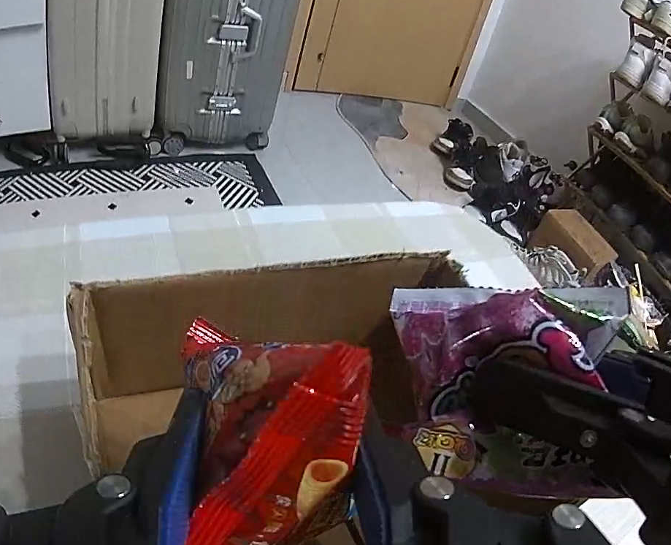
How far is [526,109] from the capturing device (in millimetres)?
2272

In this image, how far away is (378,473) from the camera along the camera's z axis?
0.088 meters

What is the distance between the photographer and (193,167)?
4.204 feet

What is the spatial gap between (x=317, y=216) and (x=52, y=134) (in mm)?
1077

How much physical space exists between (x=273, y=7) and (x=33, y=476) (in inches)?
49.33

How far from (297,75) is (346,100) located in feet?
0.874

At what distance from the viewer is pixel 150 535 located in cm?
6.5

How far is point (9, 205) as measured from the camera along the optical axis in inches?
38.14

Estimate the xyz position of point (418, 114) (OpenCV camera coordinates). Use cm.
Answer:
(44.4, -82.0, 224.3)

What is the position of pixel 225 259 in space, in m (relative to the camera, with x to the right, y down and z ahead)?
(-0.107, -0.013, 0.436)

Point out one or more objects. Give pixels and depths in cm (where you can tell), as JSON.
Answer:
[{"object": "open brown cardboard box", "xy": [217, 302]}, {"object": "crinkly red foil snack bag", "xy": [275, 435], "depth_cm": 9.2}]

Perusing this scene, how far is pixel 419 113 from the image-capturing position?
2249 mm

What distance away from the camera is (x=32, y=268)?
1.152ft

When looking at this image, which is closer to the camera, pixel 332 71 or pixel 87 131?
pixel 87 131

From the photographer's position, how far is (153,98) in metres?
1.175

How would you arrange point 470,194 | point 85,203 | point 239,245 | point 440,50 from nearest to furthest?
point 239,245 < point 85,203 < point 470,194 < point 440,50

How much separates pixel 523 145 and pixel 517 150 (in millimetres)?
192

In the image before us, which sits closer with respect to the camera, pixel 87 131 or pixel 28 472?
pixel 28 472
